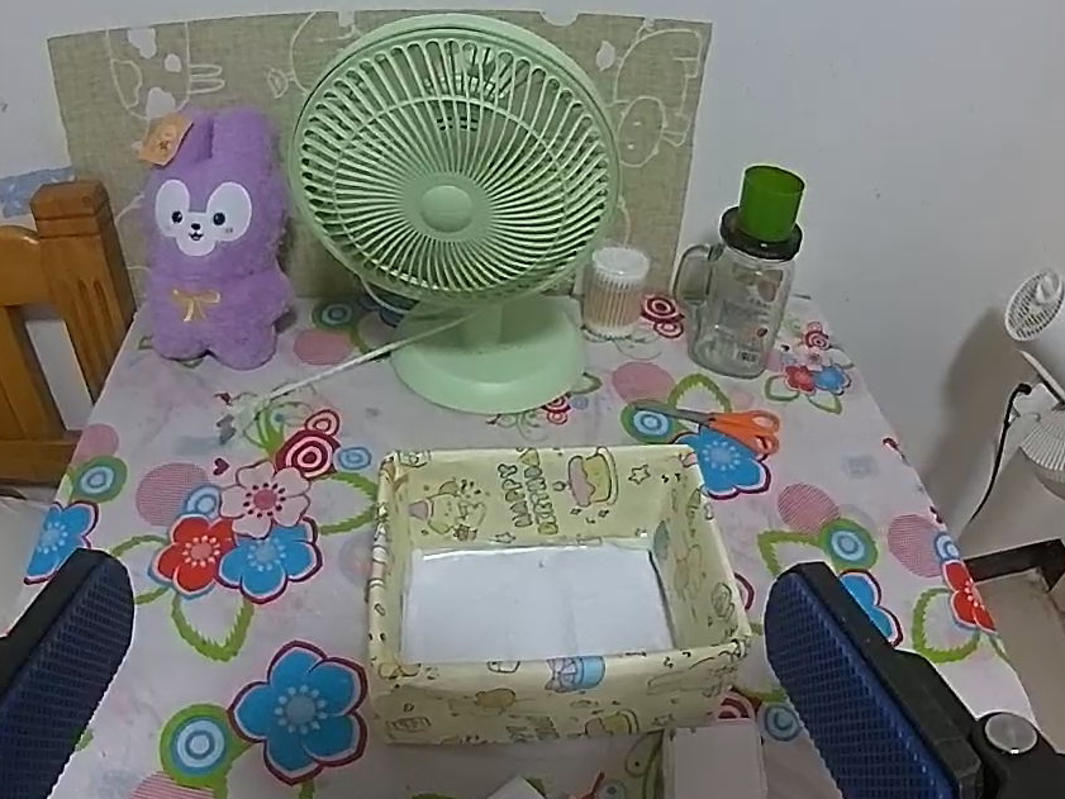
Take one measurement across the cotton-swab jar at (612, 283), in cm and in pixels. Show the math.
Real size ~ 8.7 cm
Edges: (602, 335), (620, 246)
Size in pixels = sqrt((620 - 602)**2 + (335 - 246)**2) = 91 px
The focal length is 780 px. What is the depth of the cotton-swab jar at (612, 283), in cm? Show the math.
Distance from the camera = focal length * real size / size in pixels = 780 * 8.7 / 91 = 74.6 cm
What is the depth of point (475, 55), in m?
0.44
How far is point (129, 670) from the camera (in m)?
0.44
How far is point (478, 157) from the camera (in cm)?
46.0
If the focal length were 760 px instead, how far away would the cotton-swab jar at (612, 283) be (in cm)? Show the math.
Distance from the camera = focal length * real size / size in pixels = 760 * 8.7 / 91 = 72.7 cm
